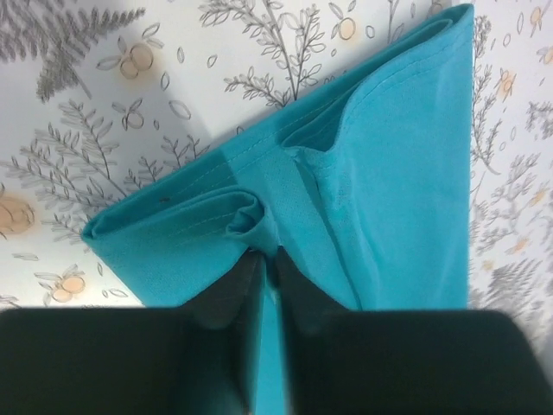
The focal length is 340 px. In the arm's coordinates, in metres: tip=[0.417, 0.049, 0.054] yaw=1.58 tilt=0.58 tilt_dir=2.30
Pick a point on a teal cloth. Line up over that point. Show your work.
Teal cloth: at (350, 179)
Spot straight below the gripper: (266, 251)
Gap right in the image: about 0.064 m
Gap up in the image: about 0.012 m
Image right, in the arm's axes = (cos(yaw), sin(yaw)) = (cos(1.58), sin(1.58)) = (-0.009, 1.000)
Image up, in the arm's axes = (-sin(yaw), cos(yaw)) = (-1.000, -0.009)
Move = gap right * image right + gap up * image up = 0.064 * (-0.009, 1.000) + 0.012 * (-1.000, -0.009) = (-0.013, 0.064) m
Goal = tip + move = (0.417, 0.049) + (-0.013, 0.064) = (0.404, 0.113) m
Distance to move = sqrt((-0.013)^2 + 0.064^2) = 0.065 m
Lined up to begin with (within 0.02 m)? 0.065 >= 0.02, so no
